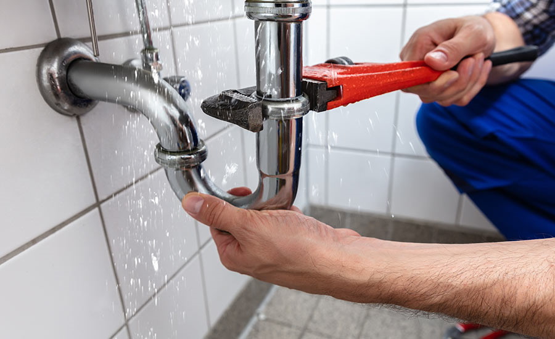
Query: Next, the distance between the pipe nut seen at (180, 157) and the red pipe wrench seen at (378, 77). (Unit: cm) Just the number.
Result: 22.9
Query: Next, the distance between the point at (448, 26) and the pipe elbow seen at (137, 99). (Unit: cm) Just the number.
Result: 52.3
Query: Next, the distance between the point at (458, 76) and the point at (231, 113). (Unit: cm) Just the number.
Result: 42.3
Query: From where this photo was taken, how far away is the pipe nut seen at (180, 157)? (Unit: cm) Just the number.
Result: 52.9
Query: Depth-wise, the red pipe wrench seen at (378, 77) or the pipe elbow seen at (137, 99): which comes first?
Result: pipe elbow
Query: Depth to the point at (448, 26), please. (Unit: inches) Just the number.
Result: 32.7
